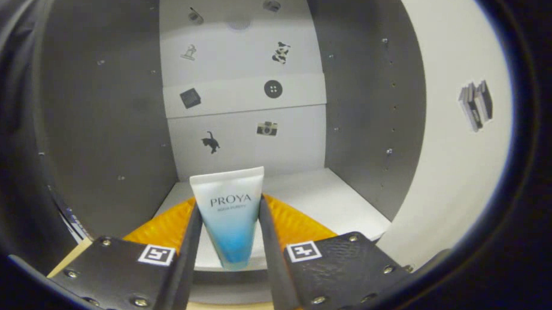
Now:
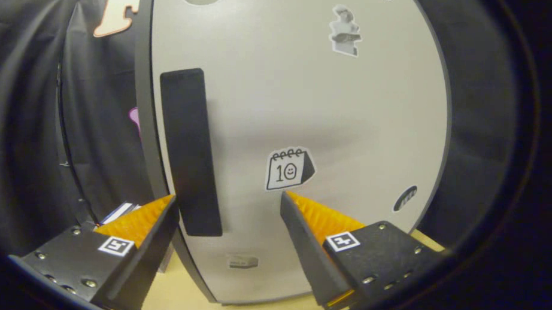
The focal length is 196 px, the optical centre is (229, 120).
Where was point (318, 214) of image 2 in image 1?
moved
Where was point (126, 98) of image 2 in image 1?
hidden
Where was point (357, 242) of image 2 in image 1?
on the gripper
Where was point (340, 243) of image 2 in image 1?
on the gripper
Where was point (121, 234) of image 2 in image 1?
on the gripper
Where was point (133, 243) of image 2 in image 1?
on the gripper
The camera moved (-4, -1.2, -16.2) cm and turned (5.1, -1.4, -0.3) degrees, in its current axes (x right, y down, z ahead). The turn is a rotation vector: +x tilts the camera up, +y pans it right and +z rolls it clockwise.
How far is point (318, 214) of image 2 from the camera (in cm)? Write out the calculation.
In image 1: it moved, so can't triangulate
Depth by eye ≈ 10.6 cm
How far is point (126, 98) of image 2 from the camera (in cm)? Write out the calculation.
In image 1: hidden, so can't triangulate
Depth by eye ≈ 68.2 cm
